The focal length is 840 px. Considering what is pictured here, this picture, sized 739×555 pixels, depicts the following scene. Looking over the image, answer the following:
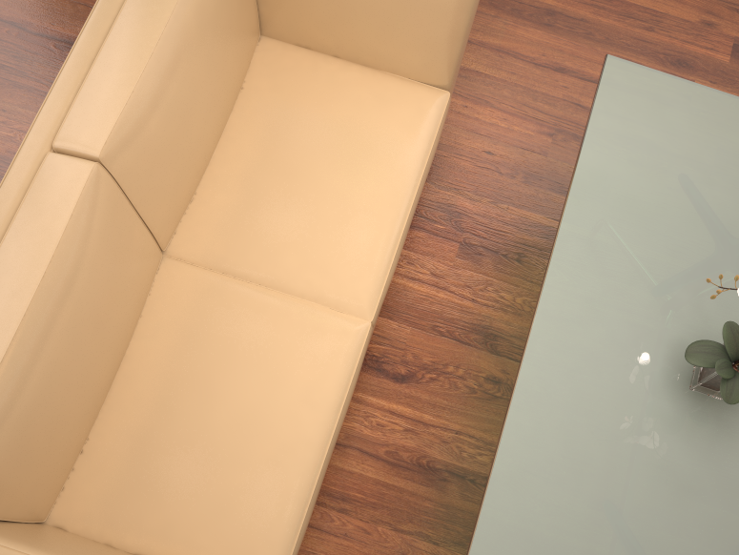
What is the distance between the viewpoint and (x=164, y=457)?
204cm

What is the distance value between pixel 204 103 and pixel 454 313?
3.31ft

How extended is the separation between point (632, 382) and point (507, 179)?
3.42ft

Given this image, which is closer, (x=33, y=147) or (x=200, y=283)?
(x=33, y=147)

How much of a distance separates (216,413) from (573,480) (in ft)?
2.91

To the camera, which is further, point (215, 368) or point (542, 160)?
point (542, 160)

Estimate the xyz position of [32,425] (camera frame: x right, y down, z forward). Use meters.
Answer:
(-0.72, 0.32, 1.79)

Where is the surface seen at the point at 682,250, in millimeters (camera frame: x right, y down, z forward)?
(818, -70, 2206)

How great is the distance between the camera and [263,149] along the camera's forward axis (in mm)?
2397

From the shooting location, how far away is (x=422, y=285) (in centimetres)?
272

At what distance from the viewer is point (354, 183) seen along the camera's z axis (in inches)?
92.9

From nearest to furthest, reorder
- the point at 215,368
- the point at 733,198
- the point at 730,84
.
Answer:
the point at 215,368, the point at 733,198, the point at 730,84

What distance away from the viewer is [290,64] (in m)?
2.52

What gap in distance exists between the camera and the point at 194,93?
216 cm

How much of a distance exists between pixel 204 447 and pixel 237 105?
3.26ft

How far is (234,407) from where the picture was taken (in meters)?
2.10

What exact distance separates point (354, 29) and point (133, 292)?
973 mm

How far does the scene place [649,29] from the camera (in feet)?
10.4

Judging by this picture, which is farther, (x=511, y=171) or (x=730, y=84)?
(x=730, y=84)

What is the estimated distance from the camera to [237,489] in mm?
2019

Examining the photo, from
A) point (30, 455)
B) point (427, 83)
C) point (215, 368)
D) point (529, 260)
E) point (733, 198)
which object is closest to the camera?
point (30, 455)

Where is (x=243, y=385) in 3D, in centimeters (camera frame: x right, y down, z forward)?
(-32, 27, 212)

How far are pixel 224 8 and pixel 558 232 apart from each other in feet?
3.38
